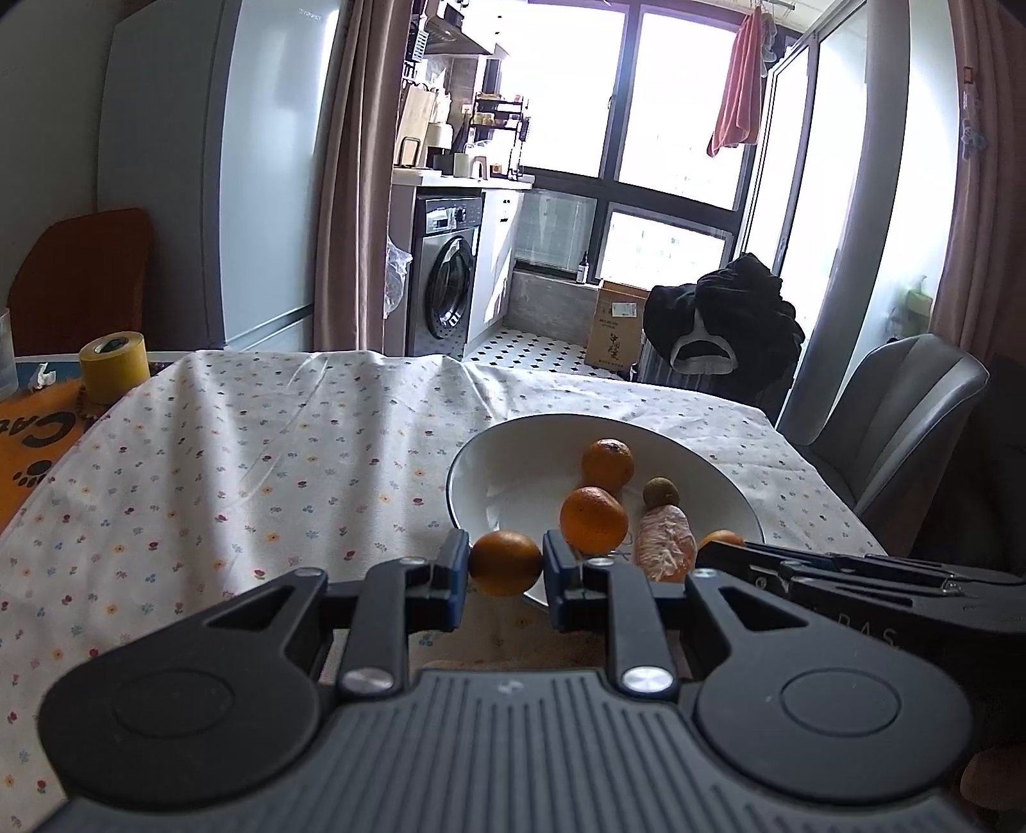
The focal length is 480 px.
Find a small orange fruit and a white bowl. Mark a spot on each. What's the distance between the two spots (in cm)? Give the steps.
Small orange fruit: pixel (593, 521), depth ≈ 27.1 cm
White bowl: pixel (511, 478), depth ≈ 32.6 cm
Offset across the image ≈ 5.1 cm
Depth offset = 32.6 - 27.1 = 5.5 cm
Total distance = sqrt(offset across the image^2 + depth offset^2) = sqrt(5.1^2 + 5.5^2) = 7.5 cm
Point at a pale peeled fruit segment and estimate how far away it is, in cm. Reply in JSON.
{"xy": [664, 548], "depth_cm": 27.7}
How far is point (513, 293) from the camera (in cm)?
282.4
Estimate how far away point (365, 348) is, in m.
1.308
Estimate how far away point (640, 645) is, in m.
0.067
